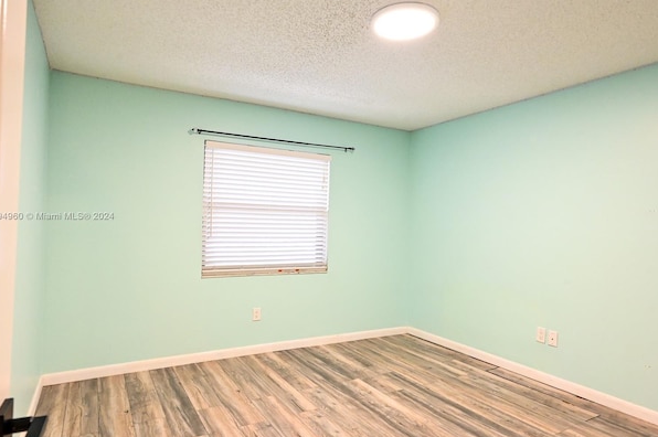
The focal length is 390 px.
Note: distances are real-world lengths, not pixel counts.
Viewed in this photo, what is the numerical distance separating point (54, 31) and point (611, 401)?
433 cm

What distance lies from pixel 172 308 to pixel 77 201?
112cm

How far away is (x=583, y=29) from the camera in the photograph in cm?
217

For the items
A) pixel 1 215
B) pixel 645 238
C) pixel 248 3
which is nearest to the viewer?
pixel 1 215

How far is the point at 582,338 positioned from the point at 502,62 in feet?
6.85

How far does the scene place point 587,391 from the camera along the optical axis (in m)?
2.88

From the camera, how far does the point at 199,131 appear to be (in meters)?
3.39

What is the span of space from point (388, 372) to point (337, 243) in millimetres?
1392

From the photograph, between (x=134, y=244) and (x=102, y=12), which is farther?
(x=134, y=244)

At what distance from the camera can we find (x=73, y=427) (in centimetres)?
229

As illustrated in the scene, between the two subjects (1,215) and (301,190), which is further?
(301,190)

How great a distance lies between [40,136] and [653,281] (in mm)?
4043

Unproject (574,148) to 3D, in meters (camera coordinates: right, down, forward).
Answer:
(1.89, -0.54, 3.03)

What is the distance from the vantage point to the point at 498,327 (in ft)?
11.7

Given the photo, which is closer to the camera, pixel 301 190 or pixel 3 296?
pixel 3 296

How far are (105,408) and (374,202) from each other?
3.05 metres

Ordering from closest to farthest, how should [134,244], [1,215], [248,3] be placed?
[1,215] → [248,3] → [134,244]

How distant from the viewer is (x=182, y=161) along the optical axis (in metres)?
3.36

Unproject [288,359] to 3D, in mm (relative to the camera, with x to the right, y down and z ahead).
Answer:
(-366, 1277, 3561)

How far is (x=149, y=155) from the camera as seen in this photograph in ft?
10.6

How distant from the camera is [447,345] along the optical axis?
402cm

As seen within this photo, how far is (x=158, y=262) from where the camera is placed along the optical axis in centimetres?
326

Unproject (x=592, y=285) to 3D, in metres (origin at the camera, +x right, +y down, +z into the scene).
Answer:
(1.93, 0.49, 2.89)
